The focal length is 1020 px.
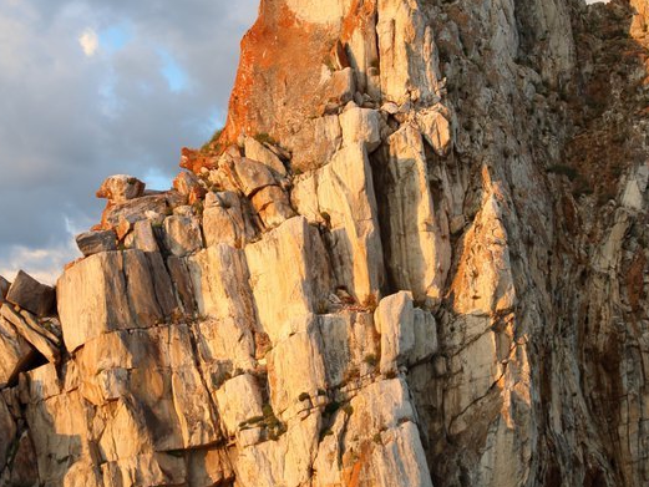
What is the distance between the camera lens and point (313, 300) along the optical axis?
61114mm

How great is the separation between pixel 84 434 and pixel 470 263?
2533cm

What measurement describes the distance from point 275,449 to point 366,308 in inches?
382

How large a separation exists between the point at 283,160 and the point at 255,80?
7.48 meters

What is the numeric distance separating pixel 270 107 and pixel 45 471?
28070mm

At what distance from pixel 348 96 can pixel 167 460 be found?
86.0ft

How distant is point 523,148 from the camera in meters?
73.2

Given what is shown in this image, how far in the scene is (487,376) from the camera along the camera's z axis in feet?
197

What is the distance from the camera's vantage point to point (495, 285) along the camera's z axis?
61080mm

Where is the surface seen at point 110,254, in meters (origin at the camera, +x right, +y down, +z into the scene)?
(-13.10, 0.63, 63.40)

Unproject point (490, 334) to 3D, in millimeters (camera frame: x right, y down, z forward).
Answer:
(9880, 5384, 60669)

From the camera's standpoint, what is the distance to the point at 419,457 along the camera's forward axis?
179 ft

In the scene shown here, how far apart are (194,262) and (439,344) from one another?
52.9 feet

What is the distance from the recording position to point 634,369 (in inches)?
2704

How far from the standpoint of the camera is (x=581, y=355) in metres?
70.3

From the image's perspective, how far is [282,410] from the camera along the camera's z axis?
58764mm

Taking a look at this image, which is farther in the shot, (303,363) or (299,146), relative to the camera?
(299,146)

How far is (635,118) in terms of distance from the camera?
7792cm

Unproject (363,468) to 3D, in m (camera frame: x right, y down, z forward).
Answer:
(2.06, 11.74, 54.14)
